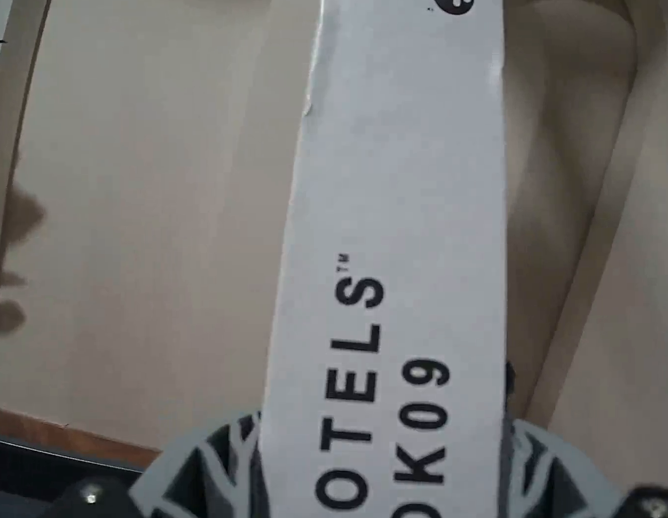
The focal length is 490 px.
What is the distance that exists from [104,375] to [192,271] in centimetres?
53.3

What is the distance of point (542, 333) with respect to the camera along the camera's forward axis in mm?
1781

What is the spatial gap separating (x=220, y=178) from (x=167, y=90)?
1.118 ft

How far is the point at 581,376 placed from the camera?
1.606m

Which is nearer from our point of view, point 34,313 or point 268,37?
point 268,37

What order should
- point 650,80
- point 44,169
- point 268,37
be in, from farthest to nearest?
point 44,169, point 650,80, point 268,37

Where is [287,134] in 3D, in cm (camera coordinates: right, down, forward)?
(-14.4, -37.5, 146.7)

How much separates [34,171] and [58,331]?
1.905 ft

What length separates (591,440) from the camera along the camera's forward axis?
5.412 ft

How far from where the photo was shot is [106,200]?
168.2cm

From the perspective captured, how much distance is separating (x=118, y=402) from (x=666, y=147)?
217.9 centimetres

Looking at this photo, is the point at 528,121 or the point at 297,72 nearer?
the point at 297,72

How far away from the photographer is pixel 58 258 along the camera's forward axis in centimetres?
171.2

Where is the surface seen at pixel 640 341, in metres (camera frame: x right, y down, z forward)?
(1.098, 0.295, 1.589)

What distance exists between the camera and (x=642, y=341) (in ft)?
5.210

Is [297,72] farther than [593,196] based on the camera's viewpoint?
No

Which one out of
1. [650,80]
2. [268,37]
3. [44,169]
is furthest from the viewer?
[44,169]

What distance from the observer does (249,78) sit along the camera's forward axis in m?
1.619

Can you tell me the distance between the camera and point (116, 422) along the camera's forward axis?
5.962 ft

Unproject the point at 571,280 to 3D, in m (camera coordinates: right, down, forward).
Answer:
(0.902, 0.079, 1.747)

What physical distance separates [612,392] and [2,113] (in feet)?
7.589

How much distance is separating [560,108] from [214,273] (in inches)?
52.47

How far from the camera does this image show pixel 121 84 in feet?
5.317
